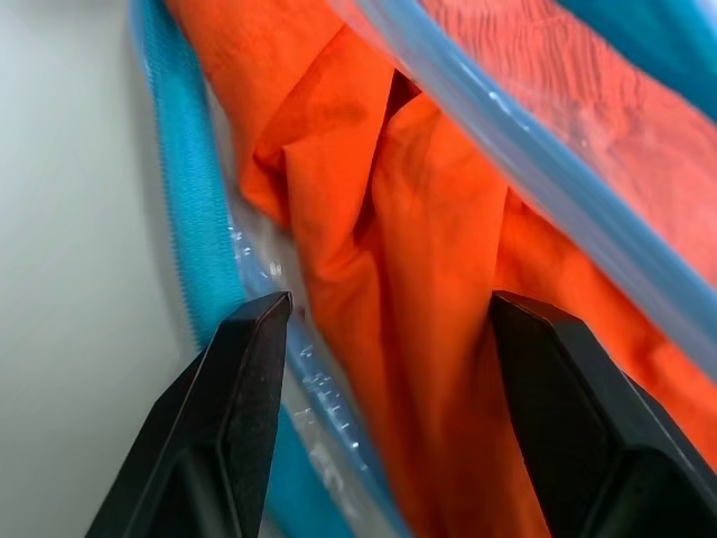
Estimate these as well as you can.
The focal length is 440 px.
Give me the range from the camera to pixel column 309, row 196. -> It's roughly 9.6 centimetres from the lens.
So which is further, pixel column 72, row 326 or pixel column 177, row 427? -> The more distant is pixel column 72, row 326.
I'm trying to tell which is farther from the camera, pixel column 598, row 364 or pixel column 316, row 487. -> pixel column 316, row 487
